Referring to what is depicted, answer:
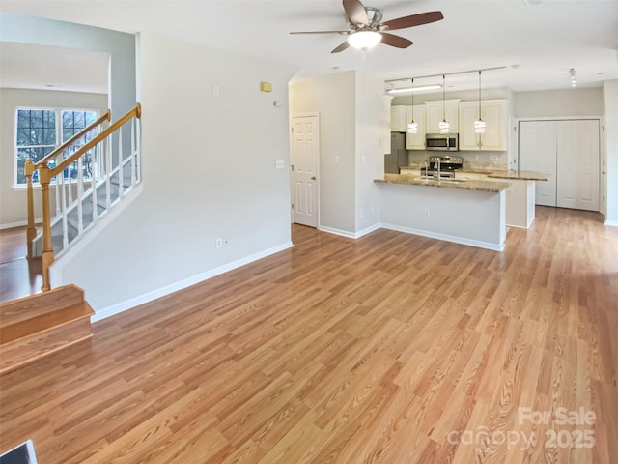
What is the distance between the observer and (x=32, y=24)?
3.63m

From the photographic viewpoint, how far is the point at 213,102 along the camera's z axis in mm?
4109

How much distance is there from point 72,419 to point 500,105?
8495 millimetres

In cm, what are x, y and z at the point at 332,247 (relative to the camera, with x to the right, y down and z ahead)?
(36, 25, 548)

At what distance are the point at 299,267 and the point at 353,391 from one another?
2.46 meters

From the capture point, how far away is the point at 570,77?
618 cm

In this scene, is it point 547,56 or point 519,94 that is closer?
point 547,56

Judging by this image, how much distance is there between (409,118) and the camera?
872 cm

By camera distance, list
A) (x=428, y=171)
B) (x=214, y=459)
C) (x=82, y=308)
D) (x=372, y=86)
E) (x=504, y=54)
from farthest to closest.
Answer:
(x=428, y=171)
(x=372, y=86)
(x=504, y=54)
(x=82, y=308)
(x=214, y=459)

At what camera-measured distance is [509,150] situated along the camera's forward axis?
7969 millimetres

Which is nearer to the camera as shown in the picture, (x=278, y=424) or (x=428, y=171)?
(x=278, y=424)

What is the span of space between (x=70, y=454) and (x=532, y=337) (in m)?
3.26

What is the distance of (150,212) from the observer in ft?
12.0

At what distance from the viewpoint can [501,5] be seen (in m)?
2.87

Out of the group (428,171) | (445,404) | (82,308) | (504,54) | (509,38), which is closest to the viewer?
(445,404)

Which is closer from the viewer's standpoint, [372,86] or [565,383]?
[565,383]

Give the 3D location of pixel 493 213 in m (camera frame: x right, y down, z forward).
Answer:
(2.75, -0.28, 5.28)

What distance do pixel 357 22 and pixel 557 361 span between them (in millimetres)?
2892

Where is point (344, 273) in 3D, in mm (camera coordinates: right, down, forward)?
(440, 512, 4434)

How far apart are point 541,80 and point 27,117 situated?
379 inches

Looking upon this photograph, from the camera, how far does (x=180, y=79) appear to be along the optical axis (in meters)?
3.75

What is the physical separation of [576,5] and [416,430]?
135 inches

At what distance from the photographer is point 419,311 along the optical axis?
3385 millimetres
